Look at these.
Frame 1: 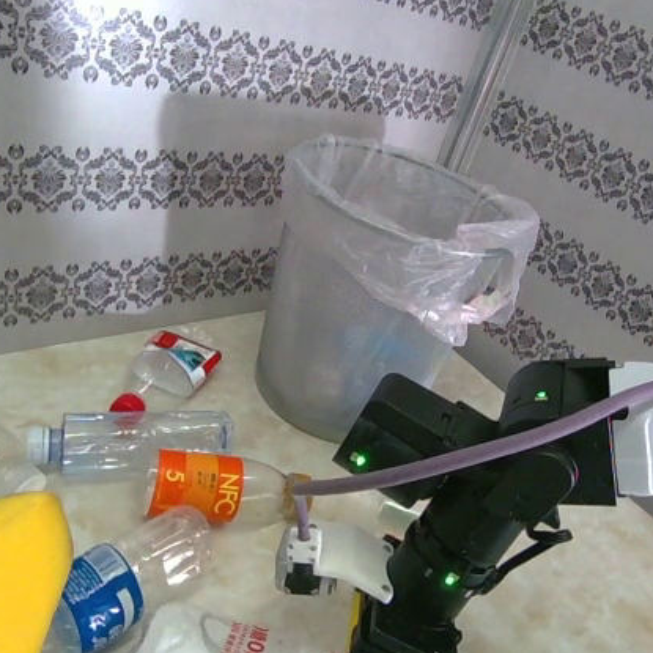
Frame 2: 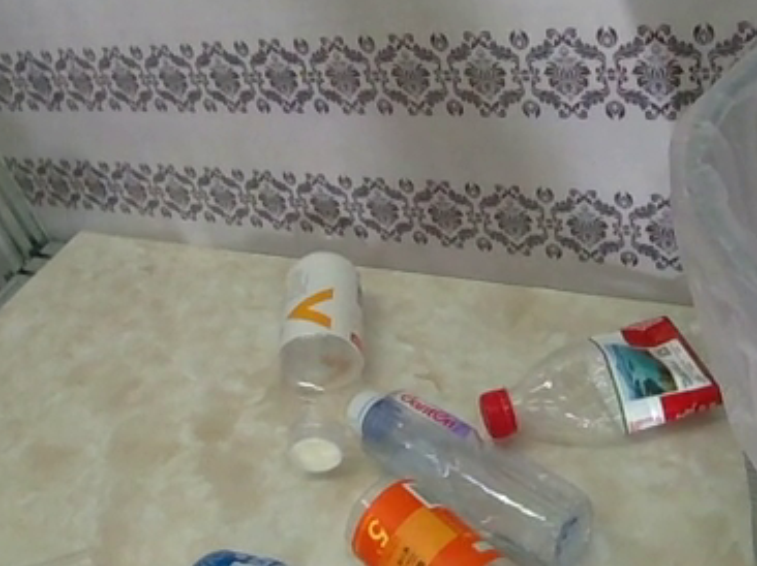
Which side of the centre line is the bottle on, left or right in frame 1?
left
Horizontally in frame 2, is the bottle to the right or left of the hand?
right
